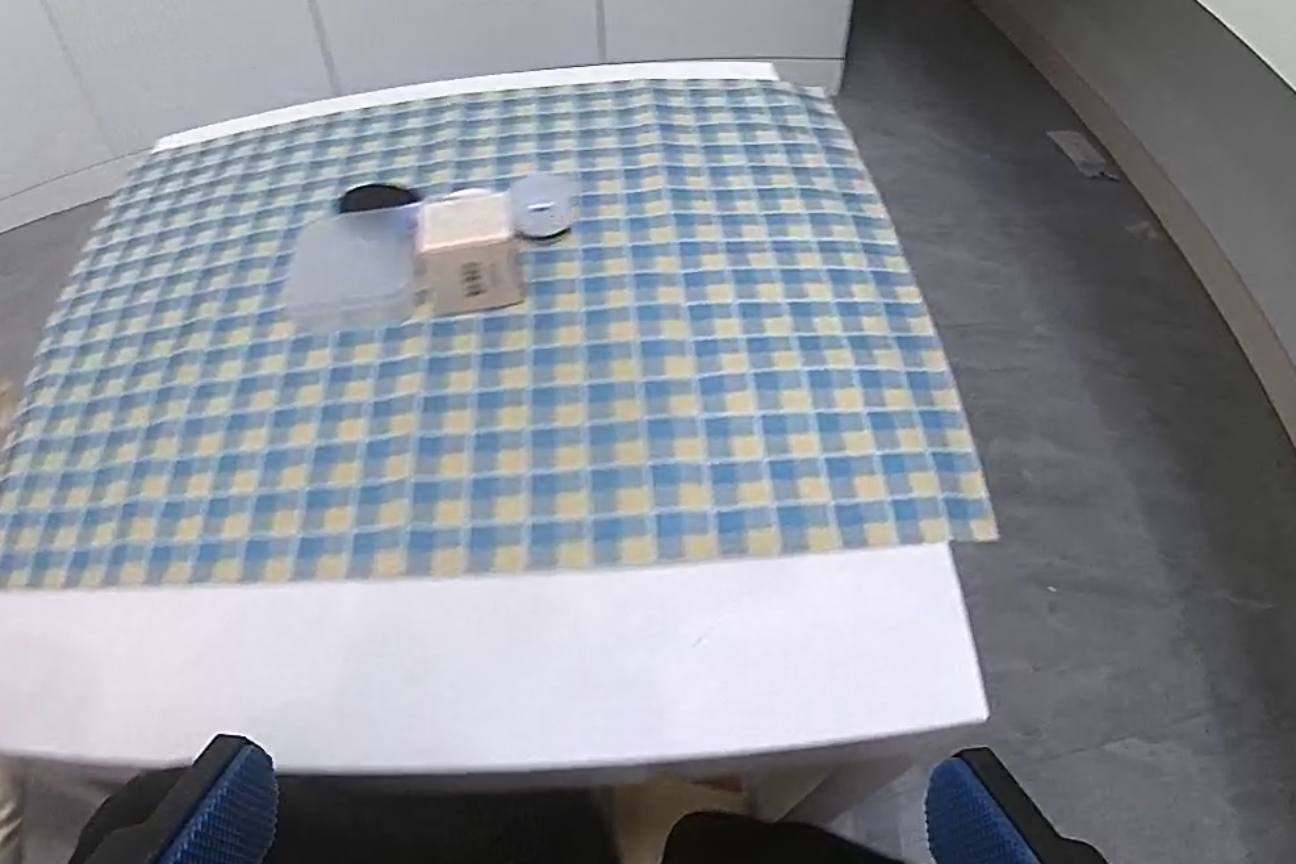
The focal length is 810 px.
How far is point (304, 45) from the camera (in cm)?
113.0
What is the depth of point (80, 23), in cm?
97.5
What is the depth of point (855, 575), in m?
0.362
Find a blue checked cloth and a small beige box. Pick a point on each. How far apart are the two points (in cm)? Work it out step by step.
Blue checked cloth: at (720, 368), depth ≈ 42.5 cm
Small beige box: at (464, 233), depth ≈ 41.3 cm
Difference in the image plane ≈ 15.5 cm
Depth difference = 42.5 - 41.3 = 1.2 cm
Straight-line distance = √(difference in the image plane² + depth difference²) = √(15.5² + 1.2²) = 15.5 cm
